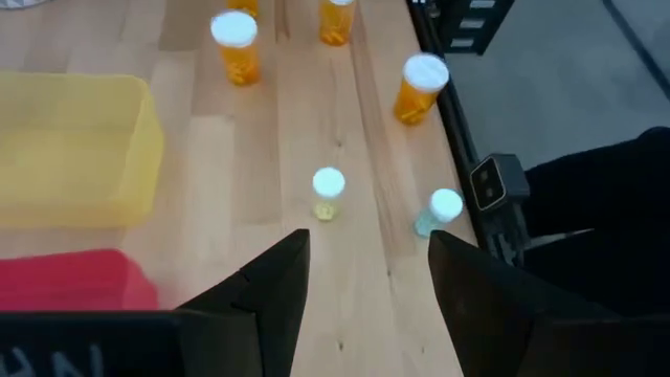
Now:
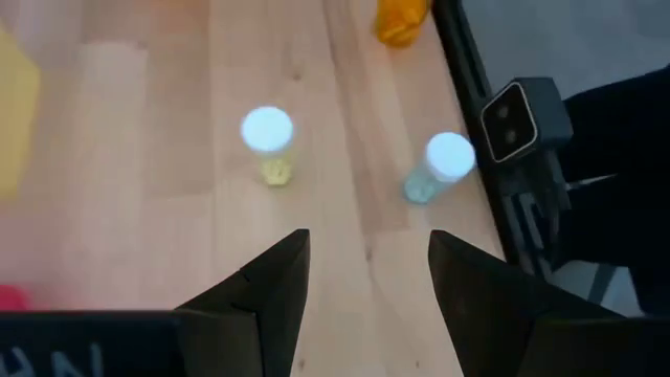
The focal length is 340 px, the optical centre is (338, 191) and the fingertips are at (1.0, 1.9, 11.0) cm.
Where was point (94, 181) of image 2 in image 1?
[199, 210]
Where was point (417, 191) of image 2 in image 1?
[423, 228]
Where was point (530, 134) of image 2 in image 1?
[501, 192]
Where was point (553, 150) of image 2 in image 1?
[518, 203]
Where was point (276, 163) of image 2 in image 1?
[325, 205]
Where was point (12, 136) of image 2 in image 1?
[150, 178]
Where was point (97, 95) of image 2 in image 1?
[201, 152]
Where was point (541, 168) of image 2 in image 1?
[511, 215]
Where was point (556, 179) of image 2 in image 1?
[520, 223]
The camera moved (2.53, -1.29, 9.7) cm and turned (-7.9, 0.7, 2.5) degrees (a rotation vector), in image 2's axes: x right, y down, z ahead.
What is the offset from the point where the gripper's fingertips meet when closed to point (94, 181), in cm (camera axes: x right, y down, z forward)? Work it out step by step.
Match in image 1: (199, 210)
Lens distortion: small
With the camera's turn undone = (199, 210) rotated by (7.9, -0.7, -2.5) degrees = (194, 169)
Shift in x = 194 − 94 = 100 px
Pixels from centre = 194 − 338 = -144 px
Depth = (focal length × move right − pixels from centre × move ahead) ÷ shift = (340 × 2.53 − (-144) × 9.7) ÷ 100 = (860.2 − (-1396.8)) ÷ 100 = 2257 ÷ 100 = 22.6 cm
Right of the camera ≈ -16.4 cm
Down from the camera ≈ -0.7 cm
From the fingertips = (right, down, depth) − fingertips = (-16.4, -0.7, 22.6) − (1.0, 1.9, 11.0) = (-17.4, -2.6, 11.6) cm
Between the fingers? no
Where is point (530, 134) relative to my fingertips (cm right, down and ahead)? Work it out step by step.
Match in image 1: (501, 192)
Lens distortion: small
With the camera's turn undone = (501, 192) rotated by (7.9, -0.7, -2.5) degrees = (496, 138)
Shift in x = 496 − 530 = -34 px
Pixels from centre = 496 − 338 = 158 px
Depth = (focal length × move right − pixels from centre × move ahead) ÷ shift = (340 × 2.53 − 158 × 9.7) ÷ (-34) = (860.2 − 1532.6) ÷ (-34) = -672.4 ÷ (-34) = 19.8 cm
Right of the camera = (x − centre x) × depth ÷ focal length = (530 − 338) × 19.8 ÷ 340 = 11.2 cm
Down from the camera = (y − centre y) × depth ÷ focal length = (134 − 191) × 19.8 ÷ 340 = -3.3 cm
From the fingertips = (right, down, depth) − fingertips = (11.2, -3.3, 19.8) − (1.0, 1.9, 11.0) = (10.2, -5.2, 8.8) cm
Between the fingers? no
